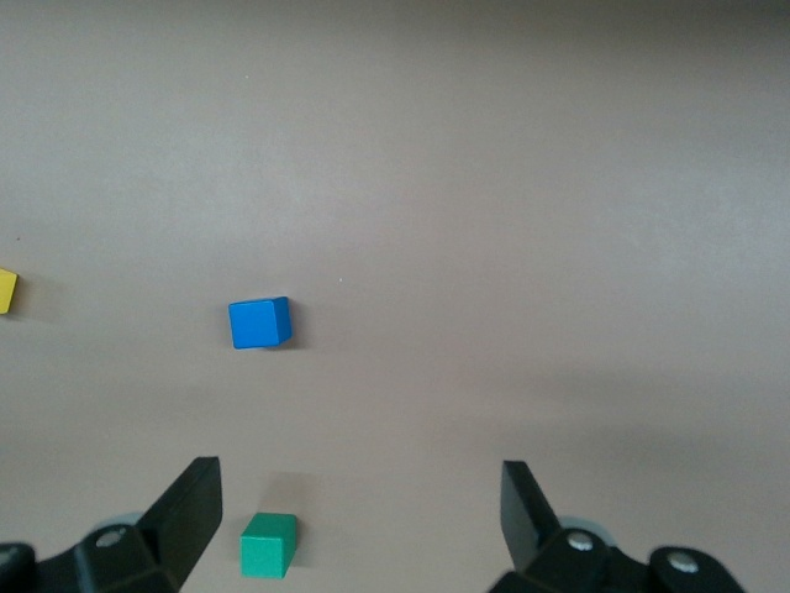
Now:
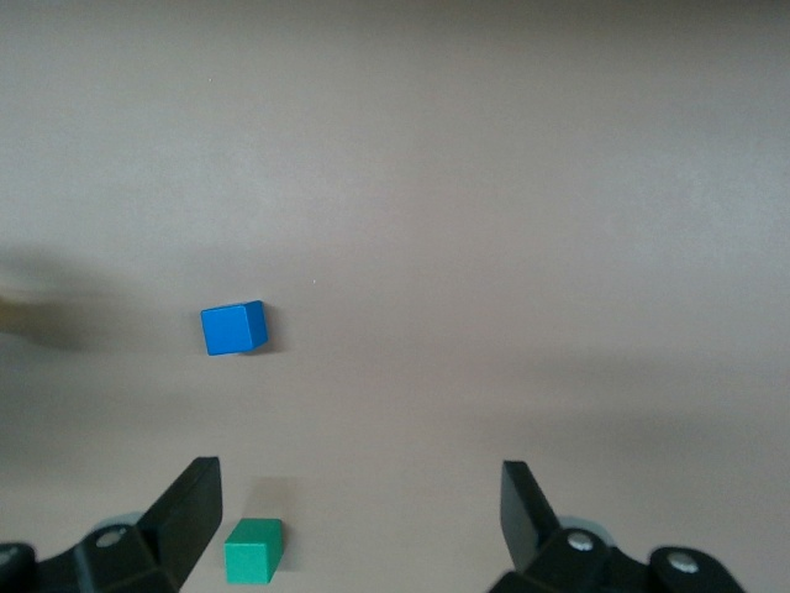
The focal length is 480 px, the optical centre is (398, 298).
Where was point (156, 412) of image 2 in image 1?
[177, 403]
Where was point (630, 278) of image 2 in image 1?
[653, 290]
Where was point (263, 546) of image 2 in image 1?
[279, 541]
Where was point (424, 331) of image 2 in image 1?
[447, 334]
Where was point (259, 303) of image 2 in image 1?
[286, 299]
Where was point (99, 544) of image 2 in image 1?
on the gripper
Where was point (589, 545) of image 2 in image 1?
on the gripper
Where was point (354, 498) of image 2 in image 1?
[371, 497]
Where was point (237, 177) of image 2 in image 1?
[269, 173]
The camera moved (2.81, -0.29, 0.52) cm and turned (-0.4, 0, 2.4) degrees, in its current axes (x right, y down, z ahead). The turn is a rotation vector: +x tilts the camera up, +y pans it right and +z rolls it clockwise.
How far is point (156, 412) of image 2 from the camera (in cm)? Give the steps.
Match in image 1: (177, 403)
Lens distortion: small
Corrected for the turn = (177, 403) rotated by (0.4, 0, -2.4) degrees = (182, 409)
Shift in x = 182 - 156 = 26 px
Pixels from centre = 182 - 398 = -216 px
Depth = (focal length * move right - pixels from centre * move ahead) / shift = (480 * 2.81 - (-216) * 0.52) / 26 = (1348.8 - (-112.32)) / 26 = 1461.12 / 26 = 56.2 cm
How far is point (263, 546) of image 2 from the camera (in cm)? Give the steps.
Match in image 1: (279, 541)
Lens distortion: small
Corrected for the turn = (279, 541) rotated by (0.4, 0, -2.4) degrees = (290, 542)
Shift in x = 290 - 263 = 27 px
Pixels from centre = 290 - 398 = -108 px
Depth = (focal length * move right - pixels from centre * move ahead) / shift = (480 * 2.81 - (-108) * 0.52) / 27 = (1348.8 - (-56.16)) / 27 = 1404.96 / 27 = 52.0 cm
